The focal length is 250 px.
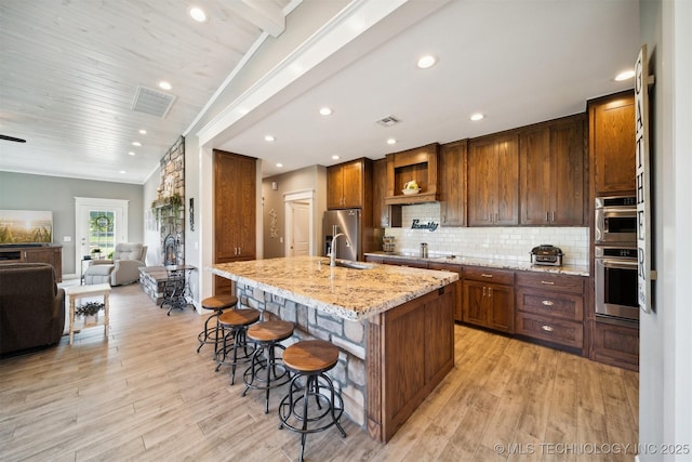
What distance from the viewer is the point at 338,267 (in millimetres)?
2779

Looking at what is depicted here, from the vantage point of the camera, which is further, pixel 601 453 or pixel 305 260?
pixel 305 260

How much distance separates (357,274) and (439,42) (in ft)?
6.14

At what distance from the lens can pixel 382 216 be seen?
481 cm

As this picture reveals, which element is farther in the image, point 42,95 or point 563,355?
point 42,95

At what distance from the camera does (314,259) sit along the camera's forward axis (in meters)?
3.41

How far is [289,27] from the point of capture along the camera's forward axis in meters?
2.14

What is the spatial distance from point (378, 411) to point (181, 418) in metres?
1.39

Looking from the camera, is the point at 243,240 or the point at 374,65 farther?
the point at 243,240

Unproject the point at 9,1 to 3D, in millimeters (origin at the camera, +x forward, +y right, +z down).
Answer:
(1918, -2537, -1727)

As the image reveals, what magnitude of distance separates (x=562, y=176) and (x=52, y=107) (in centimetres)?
677

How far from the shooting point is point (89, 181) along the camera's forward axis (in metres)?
7.69

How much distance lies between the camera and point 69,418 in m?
1.79

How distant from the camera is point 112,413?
6.02ft

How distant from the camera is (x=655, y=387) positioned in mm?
1166

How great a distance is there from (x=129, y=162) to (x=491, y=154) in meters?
7.99

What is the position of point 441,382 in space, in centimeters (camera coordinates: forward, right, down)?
(223, 84, 132)

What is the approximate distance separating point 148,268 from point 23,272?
3173 mm

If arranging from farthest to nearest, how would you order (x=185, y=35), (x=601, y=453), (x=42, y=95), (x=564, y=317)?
(x=42, y=95), (x=564, y=317), (x=185, y=35), (x=601, y=453)

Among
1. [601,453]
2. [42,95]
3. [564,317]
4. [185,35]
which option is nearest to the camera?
[601,453]

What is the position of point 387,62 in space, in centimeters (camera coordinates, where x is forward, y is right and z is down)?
(200, 33, -133)

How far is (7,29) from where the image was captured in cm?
217

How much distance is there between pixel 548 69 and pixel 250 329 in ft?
10.5
